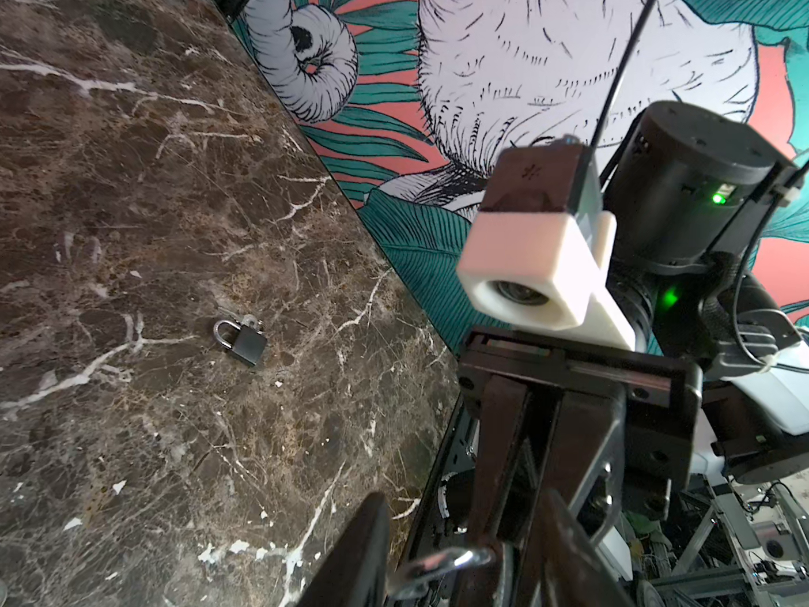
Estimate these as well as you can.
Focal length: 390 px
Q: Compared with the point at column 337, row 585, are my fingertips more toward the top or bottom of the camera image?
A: The fingertips are closer to the top edge than the point at column 337, row 585.
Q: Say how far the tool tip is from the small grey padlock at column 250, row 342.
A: The small grey padlock at column 250, row 342 is 36.1 centimetres away.
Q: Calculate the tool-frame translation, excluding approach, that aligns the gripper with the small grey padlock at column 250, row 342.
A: The gripper should go 20.3 centimetres to the left and 13.3 centimetres down.
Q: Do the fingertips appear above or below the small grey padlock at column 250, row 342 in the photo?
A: In the photo, the fingertips are below the small grey padlock at column 250, row 342.
